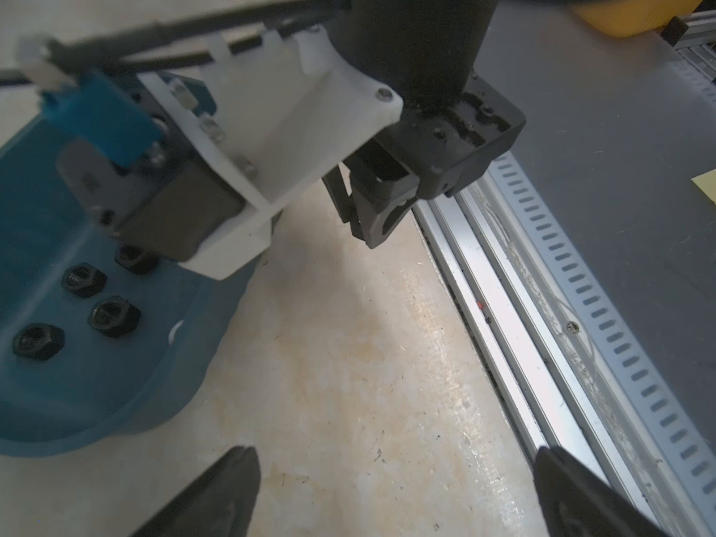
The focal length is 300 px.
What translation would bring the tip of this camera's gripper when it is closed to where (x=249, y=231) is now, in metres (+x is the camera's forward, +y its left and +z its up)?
(0.012, 0.045, 0.066)

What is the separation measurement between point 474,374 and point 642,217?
24.9 centimetres

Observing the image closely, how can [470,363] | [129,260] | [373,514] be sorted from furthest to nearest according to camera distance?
[129,260], [470,363], [373,514]

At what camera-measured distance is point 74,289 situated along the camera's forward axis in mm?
233

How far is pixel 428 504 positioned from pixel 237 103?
0.717ft

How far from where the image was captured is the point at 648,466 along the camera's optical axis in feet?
0.61

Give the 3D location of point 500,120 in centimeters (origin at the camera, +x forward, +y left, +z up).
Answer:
(12.0, -5.9, 5.6)

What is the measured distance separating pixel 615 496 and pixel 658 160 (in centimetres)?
42.2

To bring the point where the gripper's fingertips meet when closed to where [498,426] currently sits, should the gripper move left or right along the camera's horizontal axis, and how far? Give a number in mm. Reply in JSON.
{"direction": "right", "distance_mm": 90}

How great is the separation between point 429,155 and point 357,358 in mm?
154

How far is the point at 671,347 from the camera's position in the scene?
22.4cm

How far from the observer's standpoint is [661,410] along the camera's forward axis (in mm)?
202

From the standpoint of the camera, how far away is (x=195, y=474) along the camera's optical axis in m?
0.19

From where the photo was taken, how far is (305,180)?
10.2 cm

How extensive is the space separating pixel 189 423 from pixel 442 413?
168 millimetres

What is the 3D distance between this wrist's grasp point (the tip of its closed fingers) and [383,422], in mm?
118

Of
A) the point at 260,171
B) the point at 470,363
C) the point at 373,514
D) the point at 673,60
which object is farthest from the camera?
the point at 673,60

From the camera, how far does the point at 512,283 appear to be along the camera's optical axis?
25.0 centimetres

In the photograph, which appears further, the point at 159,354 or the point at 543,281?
the point at 543,281

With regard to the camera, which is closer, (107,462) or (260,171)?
(260,171)

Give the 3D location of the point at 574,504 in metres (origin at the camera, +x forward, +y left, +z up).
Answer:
(0.065, -0.052, -0.053)

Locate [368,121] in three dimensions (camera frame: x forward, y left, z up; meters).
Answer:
(0.101, -0.004, 0.045)

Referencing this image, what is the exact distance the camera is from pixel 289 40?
0.325 ft

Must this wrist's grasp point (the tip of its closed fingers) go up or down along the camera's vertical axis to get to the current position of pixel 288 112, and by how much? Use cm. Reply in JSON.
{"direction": "up", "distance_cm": 10.4}

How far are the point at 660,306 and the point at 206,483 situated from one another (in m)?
0.35

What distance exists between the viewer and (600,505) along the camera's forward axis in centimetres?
5.9

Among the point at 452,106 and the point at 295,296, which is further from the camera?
the point at 295,296
